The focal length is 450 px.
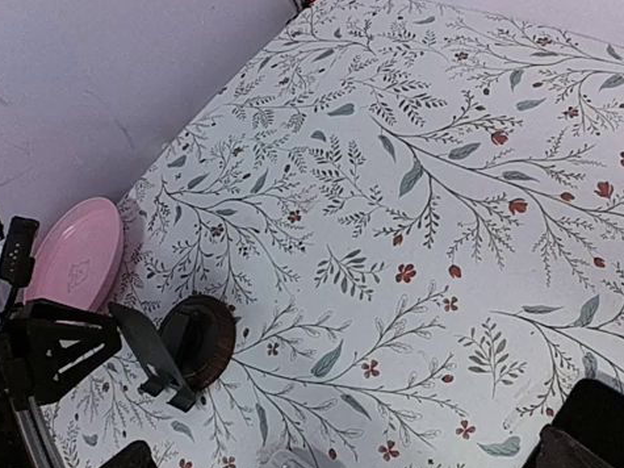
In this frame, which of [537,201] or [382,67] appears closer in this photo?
[537,201]

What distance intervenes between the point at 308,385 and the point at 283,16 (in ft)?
1.96

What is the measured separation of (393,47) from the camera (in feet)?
1.61

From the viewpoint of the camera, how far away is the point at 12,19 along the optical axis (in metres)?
0.43

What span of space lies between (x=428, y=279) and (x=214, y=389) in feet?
0.67

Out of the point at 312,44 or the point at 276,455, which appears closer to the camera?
the point at 276,455

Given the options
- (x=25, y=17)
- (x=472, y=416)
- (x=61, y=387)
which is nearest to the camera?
(x=472, y=416)

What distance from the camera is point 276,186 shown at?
45.4 centimetres

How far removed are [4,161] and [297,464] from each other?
20.79 inches

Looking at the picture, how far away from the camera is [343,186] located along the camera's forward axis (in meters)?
0.41

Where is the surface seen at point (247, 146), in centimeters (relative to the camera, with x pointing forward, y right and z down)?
(50.7, -7.5, -10.0)

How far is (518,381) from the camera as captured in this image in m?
0.27

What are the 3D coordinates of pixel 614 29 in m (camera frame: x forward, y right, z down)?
(0.347, 0.301, -0.209)

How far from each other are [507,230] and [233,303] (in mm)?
246

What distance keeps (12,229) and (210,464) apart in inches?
9.71

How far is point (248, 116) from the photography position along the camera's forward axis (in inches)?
21.14

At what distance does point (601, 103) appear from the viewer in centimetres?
33.6

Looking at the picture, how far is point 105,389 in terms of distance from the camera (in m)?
0.42

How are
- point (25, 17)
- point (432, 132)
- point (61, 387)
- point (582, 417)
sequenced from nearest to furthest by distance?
point (582, 417), point (61, 387), point (432, 132), point (25, 17)

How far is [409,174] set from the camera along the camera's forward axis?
0.39 m

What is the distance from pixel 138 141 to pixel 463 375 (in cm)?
55.2

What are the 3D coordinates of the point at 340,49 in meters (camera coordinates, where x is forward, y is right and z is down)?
(0.531, 0.034, -0.232)

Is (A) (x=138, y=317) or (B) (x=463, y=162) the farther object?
(B) (x=463, y=162)
